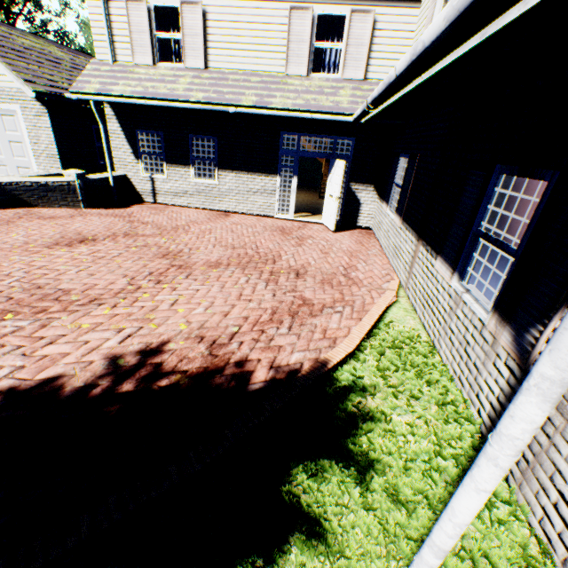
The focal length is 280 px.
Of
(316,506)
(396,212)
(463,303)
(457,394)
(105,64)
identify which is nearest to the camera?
(316,506)

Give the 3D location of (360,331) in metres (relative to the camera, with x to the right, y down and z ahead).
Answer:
(1.18, 0.73, 4.37)

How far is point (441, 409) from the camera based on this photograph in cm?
322

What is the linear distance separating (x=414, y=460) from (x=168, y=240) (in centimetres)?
689

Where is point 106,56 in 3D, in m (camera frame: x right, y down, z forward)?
(-5.86, -7.53, 9.40)

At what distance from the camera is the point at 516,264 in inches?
110

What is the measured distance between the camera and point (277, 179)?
33.9ft

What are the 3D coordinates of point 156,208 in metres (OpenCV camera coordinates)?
(-4.80, -2.86, 10.70)

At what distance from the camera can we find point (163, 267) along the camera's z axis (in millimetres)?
5781

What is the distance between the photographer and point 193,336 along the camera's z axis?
12.6 feet

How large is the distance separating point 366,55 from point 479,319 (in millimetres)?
8758

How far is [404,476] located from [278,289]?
358cm

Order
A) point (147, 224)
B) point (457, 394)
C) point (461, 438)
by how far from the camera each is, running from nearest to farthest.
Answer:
point (461, 438), point (457, 394), point (147, 224)

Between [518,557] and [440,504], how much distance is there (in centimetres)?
51

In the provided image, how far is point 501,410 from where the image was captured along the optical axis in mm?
2754

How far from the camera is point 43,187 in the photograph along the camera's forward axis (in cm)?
845

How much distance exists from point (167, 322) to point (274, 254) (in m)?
3.82

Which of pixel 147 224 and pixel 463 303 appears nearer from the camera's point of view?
pixel 463 303

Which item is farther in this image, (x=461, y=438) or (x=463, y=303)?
(x=463, y=303)

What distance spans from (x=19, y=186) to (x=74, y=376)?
827 cm

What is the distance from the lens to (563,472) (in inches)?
81.4

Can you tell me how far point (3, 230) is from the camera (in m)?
6.62

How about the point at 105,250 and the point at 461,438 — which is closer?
the point at 461,438
